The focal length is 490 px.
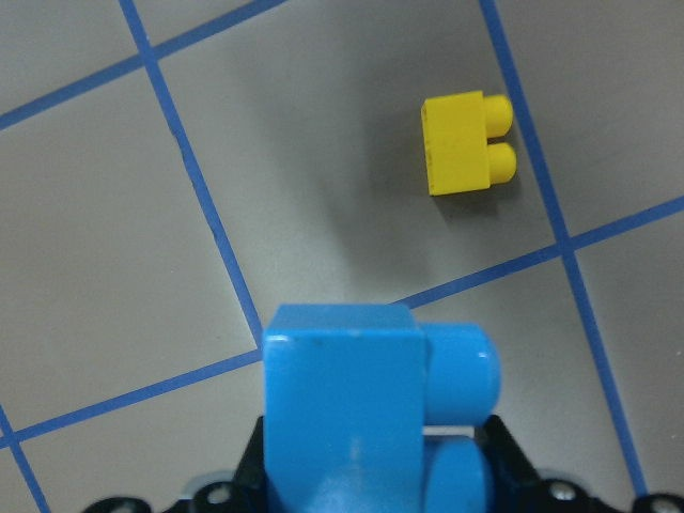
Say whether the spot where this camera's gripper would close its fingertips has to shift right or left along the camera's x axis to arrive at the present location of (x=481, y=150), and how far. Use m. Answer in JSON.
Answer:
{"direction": "right", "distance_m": 0.077}

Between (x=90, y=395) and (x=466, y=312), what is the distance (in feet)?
1.067

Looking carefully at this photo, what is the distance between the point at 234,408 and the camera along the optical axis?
1.371ft

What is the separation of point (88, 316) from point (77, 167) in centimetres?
12.3

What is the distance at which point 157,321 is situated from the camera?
411 mm

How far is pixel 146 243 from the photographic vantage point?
402mm

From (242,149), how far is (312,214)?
75 millimetres

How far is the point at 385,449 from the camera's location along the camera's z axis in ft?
0.386

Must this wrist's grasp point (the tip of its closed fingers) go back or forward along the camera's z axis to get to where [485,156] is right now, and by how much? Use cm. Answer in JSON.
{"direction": "forward", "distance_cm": 16.7}

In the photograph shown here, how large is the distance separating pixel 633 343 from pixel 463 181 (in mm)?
196

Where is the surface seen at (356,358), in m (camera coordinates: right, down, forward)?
(0.002, 0.024, 0.115)

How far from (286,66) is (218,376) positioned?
0.255 metres

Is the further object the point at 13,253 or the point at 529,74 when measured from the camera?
the point at 13,253

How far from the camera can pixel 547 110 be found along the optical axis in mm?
365

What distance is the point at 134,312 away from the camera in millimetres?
411

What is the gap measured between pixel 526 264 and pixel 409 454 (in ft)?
0.950

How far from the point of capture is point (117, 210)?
1.306 ft

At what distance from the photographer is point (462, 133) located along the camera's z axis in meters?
0.326

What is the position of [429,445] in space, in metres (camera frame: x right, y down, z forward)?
(0.022, 0.051, 0.132)

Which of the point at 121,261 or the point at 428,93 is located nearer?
the point at 428,93

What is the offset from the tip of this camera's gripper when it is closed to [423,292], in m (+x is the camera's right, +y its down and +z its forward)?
(0.048, -0.030, 0.226)

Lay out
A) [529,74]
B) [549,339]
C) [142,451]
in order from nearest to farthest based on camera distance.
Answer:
[529,74] → [549,339] → [142,451]

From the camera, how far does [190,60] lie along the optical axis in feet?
1.236

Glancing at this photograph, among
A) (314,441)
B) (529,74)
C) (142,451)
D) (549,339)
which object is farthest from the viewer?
(142,451)

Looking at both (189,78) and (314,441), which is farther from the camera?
(189,78)

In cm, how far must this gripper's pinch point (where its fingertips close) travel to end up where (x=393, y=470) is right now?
4.2

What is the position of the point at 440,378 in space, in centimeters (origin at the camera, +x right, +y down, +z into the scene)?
(2.3, 3.1, 12.3)
